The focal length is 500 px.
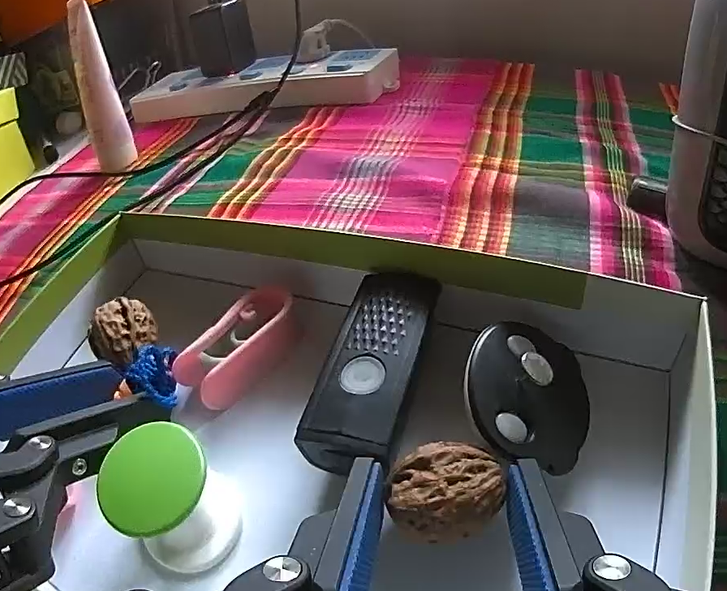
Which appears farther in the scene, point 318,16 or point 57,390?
point 318,16

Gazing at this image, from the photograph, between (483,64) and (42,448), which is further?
(483,64)

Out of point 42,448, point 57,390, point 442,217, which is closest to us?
point 42,448

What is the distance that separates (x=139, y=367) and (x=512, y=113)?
28.2 cm

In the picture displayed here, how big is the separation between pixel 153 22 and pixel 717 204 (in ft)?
2.093

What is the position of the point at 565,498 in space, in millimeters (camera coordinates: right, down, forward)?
(55, 56, 121)

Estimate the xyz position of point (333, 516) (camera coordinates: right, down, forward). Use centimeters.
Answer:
(-0.7, 4.5, 9.5)

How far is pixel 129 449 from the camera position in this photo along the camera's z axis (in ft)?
0.396

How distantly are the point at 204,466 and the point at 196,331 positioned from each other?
0.290 ft

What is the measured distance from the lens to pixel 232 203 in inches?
10.56

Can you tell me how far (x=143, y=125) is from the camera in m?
0.432

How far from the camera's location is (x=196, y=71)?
452 millimetres

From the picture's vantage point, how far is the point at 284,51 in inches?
21.73

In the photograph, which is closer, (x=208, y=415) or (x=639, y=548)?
(x=639, y=548)

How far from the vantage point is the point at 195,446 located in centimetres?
12.1

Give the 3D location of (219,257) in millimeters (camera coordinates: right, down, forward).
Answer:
(-61, -16, 204)

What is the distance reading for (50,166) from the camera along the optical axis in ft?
1.409

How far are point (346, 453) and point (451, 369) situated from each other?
52 millimetres

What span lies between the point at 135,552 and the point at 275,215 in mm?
172

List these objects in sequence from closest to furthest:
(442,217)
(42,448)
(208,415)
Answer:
(42,448), (208,415), (442,217)

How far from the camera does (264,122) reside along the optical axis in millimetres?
361

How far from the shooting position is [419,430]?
0.146 meters

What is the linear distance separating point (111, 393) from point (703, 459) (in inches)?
7.11
